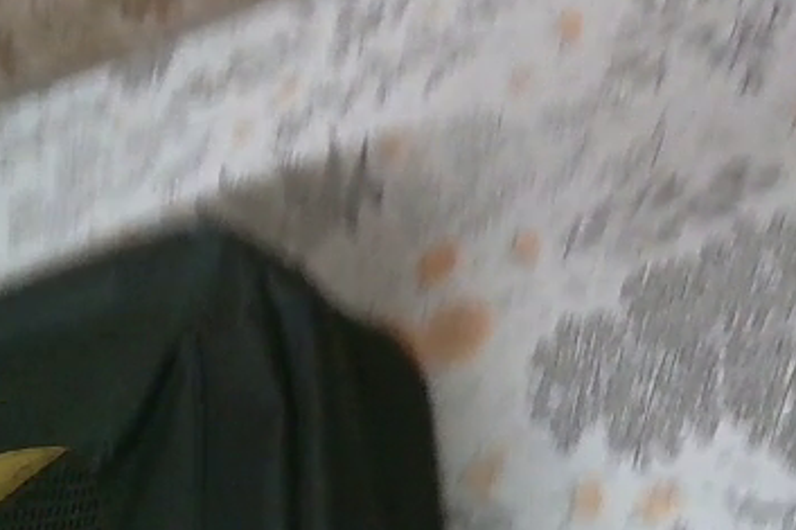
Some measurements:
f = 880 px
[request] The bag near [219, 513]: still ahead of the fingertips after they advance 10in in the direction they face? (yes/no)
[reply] No
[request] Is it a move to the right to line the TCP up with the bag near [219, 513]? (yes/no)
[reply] No
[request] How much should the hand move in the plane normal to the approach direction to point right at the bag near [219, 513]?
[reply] Left by 3.9in; down by 6.4in
